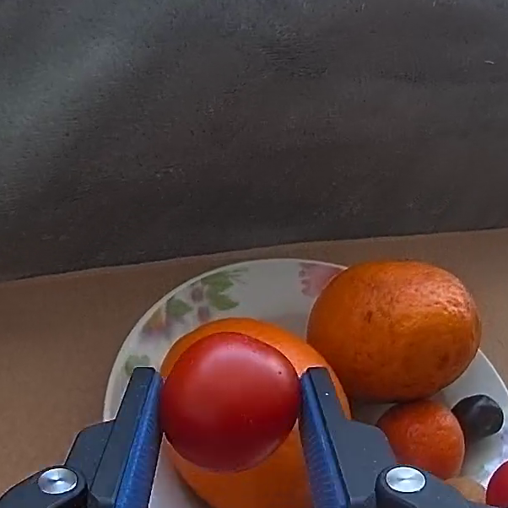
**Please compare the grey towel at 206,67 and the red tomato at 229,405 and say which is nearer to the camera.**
the red tomato

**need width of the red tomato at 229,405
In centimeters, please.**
about 3.0 cm

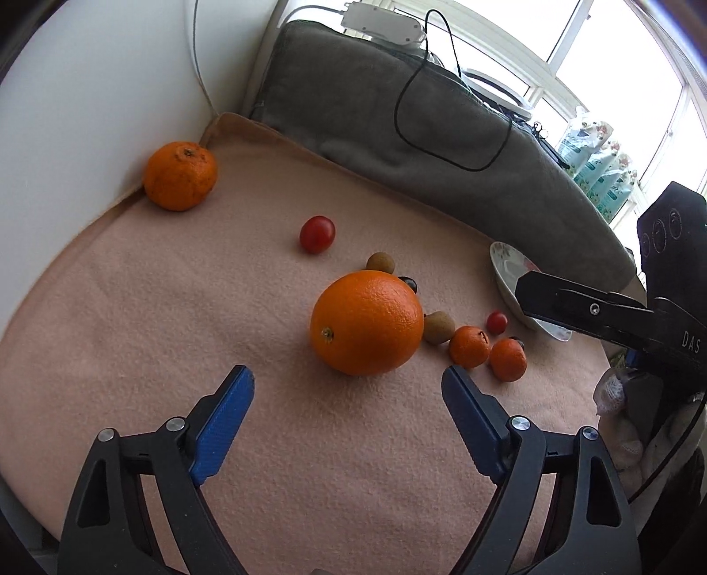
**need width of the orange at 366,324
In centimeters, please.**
about 6.5 cm

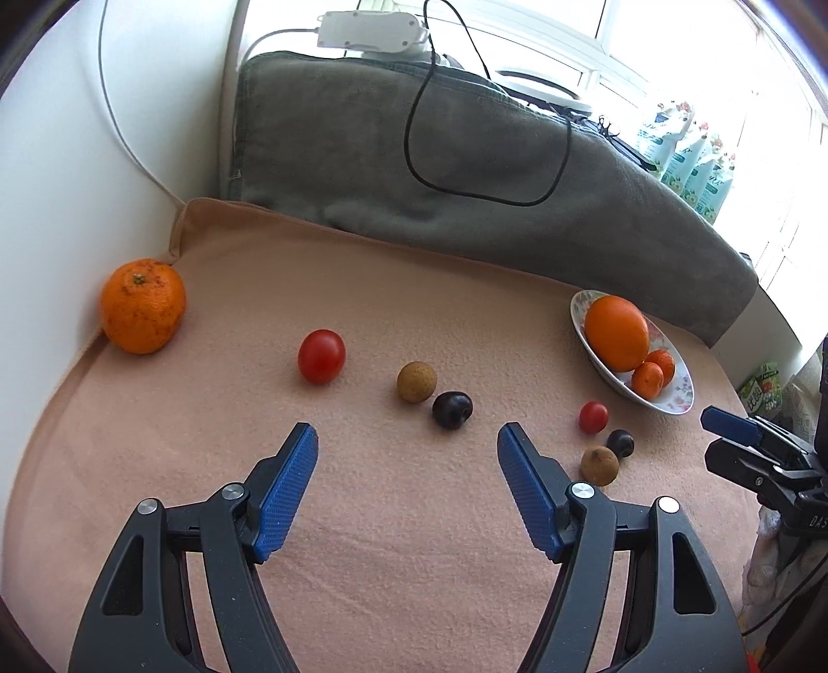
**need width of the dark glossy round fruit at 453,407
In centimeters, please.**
about 2.3 cm

